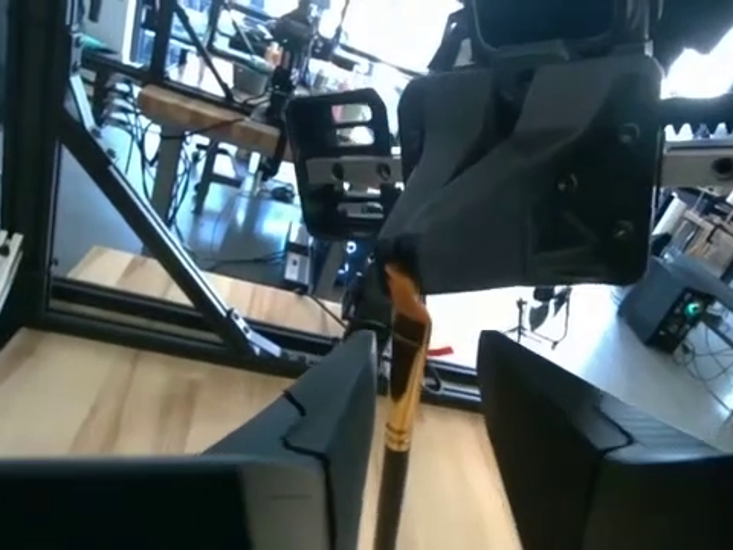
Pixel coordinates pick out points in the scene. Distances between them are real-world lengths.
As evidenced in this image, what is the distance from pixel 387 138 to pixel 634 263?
9.4cm

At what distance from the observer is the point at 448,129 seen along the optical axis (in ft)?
0.425

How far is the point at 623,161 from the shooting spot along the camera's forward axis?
11.7 cm

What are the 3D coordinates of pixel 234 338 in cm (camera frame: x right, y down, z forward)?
(-14.5, 7.0, 55.8)

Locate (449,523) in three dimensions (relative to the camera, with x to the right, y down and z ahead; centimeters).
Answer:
(8.2, 24.2, 48.1)

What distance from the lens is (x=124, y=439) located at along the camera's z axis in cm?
44.7

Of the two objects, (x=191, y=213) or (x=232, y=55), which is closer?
(x=232, y=55)

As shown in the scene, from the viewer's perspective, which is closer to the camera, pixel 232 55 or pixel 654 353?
pixel 232 55

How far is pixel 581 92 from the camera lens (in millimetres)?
117

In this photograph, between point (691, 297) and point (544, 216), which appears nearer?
point (544, 216)

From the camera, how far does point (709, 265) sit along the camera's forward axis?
330.9 centimetres

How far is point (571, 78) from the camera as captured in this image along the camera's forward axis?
4.69 inches

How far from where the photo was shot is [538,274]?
0.115 metres

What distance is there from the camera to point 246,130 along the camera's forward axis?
145.0 centimetres

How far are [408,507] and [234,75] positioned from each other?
1.471 meters

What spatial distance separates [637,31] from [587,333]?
3.311 m

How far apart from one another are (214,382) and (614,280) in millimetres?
485
